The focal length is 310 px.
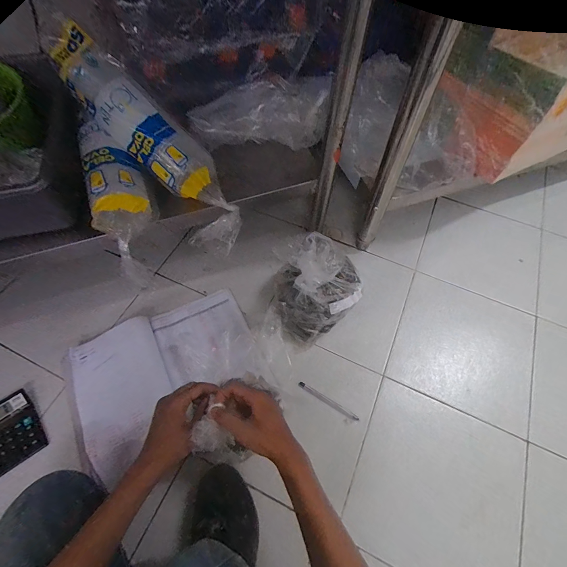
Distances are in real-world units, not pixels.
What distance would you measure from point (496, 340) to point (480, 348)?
0.153ft

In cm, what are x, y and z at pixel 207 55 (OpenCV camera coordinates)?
(-14.7, -44.3, 59.9)

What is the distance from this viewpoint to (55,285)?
64.0 cm

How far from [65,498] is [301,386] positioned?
1.393ft

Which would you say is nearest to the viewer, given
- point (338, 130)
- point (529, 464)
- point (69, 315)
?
point (338, 130)

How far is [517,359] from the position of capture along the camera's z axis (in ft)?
2.26

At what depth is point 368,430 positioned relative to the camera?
24.43 inches

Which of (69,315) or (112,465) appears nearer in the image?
(112,465)

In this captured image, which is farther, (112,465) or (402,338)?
(402,338)

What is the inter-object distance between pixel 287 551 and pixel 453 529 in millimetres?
293

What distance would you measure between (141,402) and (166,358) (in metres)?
0.10

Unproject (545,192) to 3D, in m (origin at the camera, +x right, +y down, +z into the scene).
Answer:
(0.805, -0.281, 0.947)

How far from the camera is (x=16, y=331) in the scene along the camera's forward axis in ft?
2.36

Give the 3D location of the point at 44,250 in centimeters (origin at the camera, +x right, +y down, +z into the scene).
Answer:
(-40.4, -5.6, 52.0)

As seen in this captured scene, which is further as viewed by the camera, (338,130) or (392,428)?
(392,428)

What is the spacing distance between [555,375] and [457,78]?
2.267ft

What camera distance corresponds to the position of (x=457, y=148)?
2.299 feet

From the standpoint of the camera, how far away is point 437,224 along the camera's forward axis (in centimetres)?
88.2

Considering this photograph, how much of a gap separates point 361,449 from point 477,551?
23.6cm

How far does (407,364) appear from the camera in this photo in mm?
686

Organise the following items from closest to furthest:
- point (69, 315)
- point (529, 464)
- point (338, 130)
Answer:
point (338, 130)
point (529, 464)
point (69, 315)

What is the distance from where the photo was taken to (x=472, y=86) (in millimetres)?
645

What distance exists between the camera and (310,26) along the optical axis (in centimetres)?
60.6
